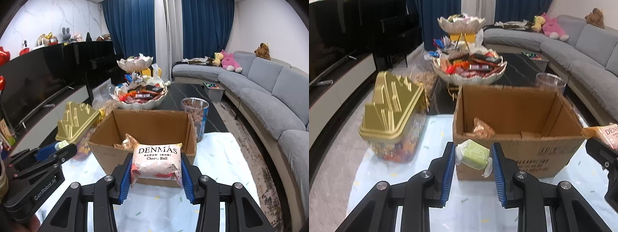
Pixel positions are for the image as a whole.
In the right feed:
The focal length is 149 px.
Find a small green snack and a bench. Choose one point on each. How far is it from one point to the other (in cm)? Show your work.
Small green snack: at (474, 155), depth ~ 11.1 cm
Bench: at (475, 222), depth ~ 22.5 cm
Offset in the image plane ~ 18.2 cm
Depth offset = 22.5 - 11.1 = 11.4 cm
Straight-line distance = sqrt(offset in the image plane**2 + depth offset**2) = sqrt(18.2**2 + 11.4**2) = 21.5 cm
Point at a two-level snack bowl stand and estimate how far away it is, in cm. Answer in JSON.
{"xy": [469, 67], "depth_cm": 50.3}
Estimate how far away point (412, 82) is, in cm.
38.5
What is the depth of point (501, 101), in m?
0.339
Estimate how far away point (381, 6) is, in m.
1.386
